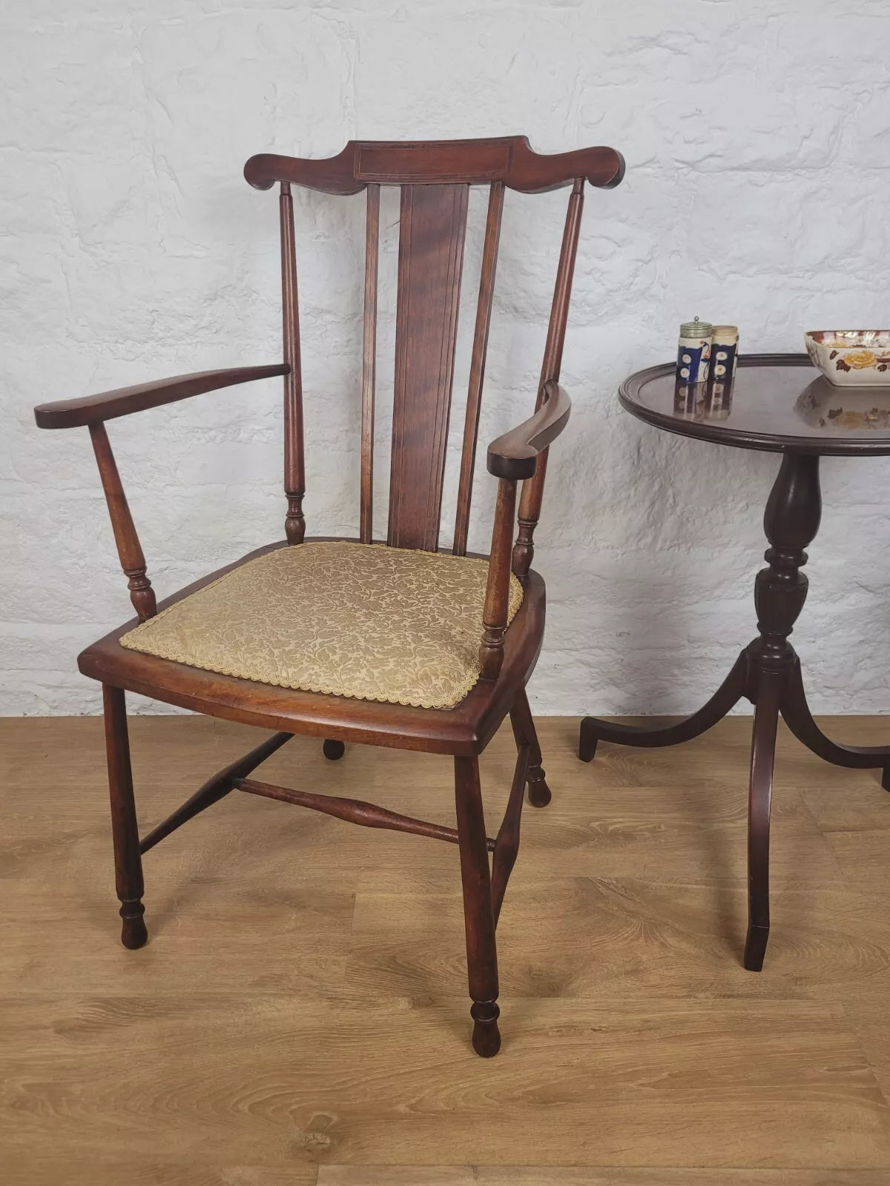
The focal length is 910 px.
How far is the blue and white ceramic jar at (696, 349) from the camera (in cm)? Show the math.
Opposite edges: (696, 319), (691, 384)
True span ≈ 10.2 cm
Span in the image = √((696 - 691)² + (384 - 319)²) = 65 px
Depth = focal length × true span / span in the image = 910 × 10.2 / 65 = 142.8 cm
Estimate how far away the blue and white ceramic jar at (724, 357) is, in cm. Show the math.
Opposite edges: (726, 325), (722, 383)
True span ≈ 9.1 cm
Span in the image = √((726 - 722)² + (383 - 325)²) = 58 px
Depth = focal length × true span / span in the image = 910 × 9.1 / 58 = 142.8 cm
